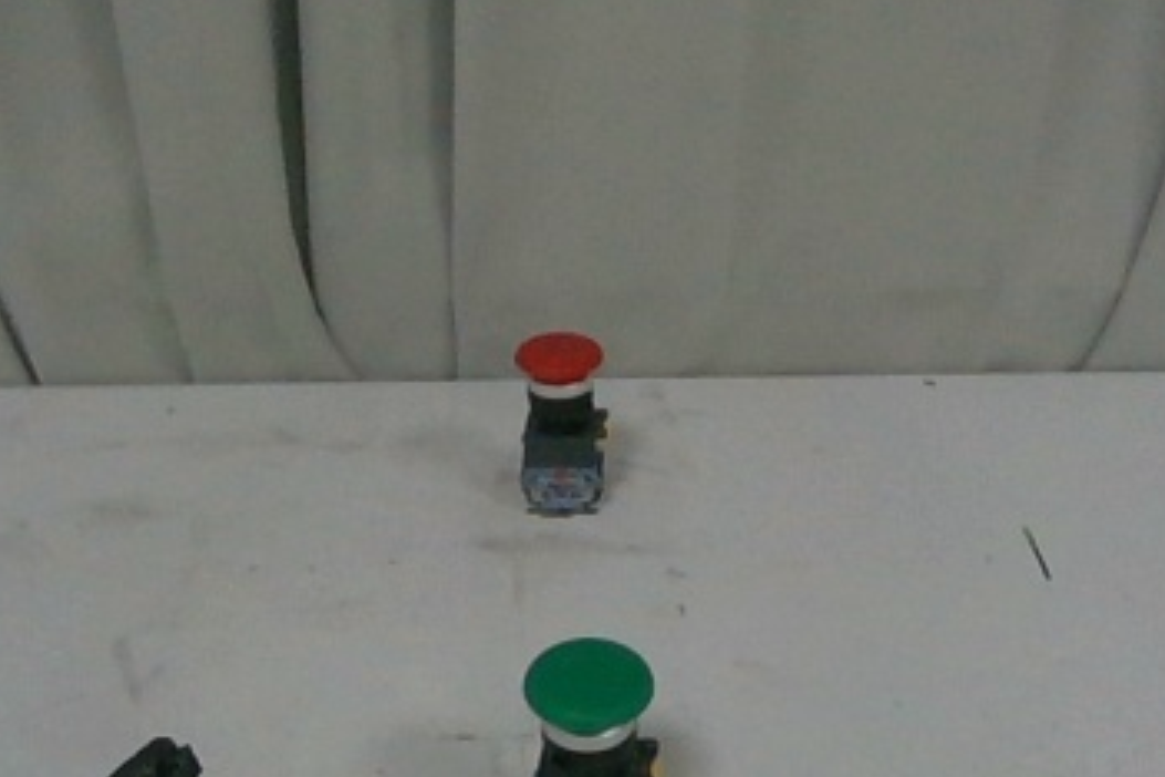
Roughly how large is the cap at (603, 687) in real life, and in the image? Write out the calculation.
Real span: about 3.7 cm
Edge pixels: (526, 687), (652, 687)
Span in the image = 652 - 526 = 126 px
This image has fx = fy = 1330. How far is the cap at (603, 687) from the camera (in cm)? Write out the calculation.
Depth = focal length * real span / span in the image = 1330 * 3.7 / 126 = 39.1 cm
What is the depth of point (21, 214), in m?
0.646
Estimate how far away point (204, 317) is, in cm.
68.1
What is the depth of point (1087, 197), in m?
0.635
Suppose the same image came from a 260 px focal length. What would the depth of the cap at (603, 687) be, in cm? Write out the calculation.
Depth = focal length * real span / span in the image = 260 * 3.7 / 126 = 7.6 cm
